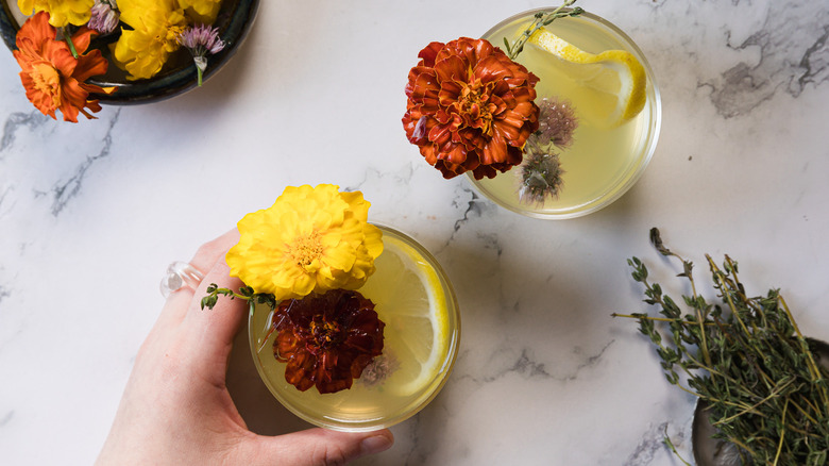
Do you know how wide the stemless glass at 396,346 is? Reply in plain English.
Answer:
9.4 centimeters or so.
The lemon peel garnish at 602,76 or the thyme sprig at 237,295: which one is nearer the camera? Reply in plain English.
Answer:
The closer one is the thyme sprig.
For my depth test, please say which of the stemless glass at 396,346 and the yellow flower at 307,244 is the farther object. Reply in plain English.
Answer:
It's the stemless glass.
